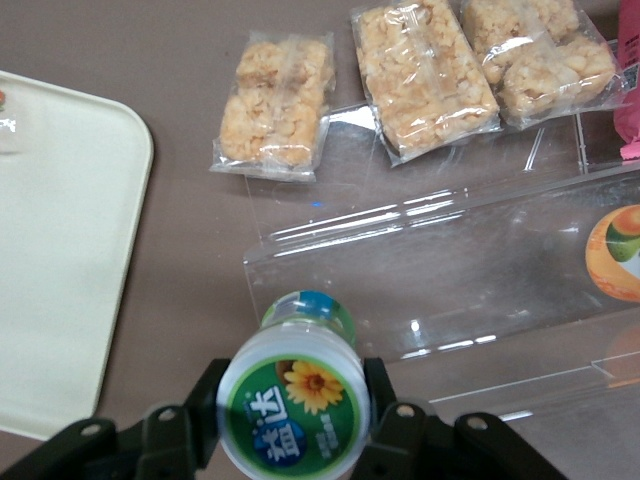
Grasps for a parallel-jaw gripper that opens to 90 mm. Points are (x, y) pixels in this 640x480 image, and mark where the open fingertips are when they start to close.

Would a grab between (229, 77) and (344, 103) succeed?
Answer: Yes

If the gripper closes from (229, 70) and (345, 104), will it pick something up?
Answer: Yes

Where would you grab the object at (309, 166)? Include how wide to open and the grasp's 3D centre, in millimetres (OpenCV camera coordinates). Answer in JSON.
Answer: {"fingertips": [[220, 88], [348, 110]], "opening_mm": 89, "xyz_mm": [-28, -97, 264]}

